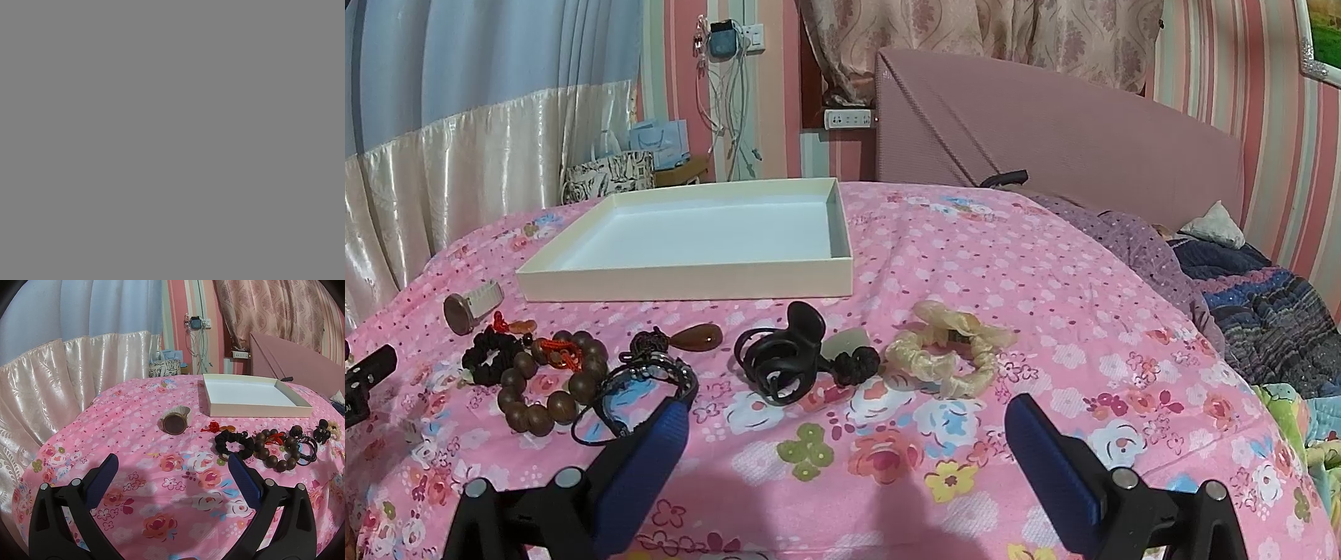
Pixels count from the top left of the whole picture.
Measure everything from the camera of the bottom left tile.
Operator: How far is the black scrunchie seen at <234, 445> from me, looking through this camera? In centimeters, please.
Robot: 20.6
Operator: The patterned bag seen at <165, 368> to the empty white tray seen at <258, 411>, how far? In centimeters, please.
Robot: 65.4
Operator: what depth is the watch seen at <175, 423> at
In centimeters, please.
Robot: 24.3
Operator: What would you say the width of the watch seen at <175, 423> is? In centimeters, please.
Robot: 4.8
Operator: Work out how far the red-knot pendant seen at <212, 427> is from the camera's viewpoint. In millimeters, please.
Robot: 239
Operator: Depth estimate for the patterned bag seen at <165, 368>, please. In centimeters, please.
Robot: 79.0
